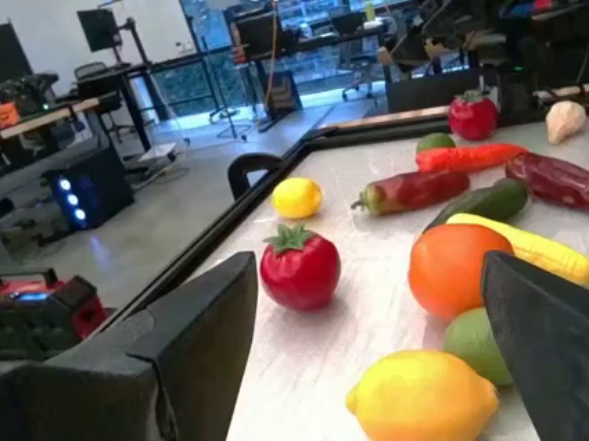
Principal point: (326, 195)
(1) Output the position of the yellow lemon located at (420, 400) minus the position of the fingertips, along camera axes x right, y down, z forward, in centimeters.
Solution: [3.6, 8.3, 11.3]
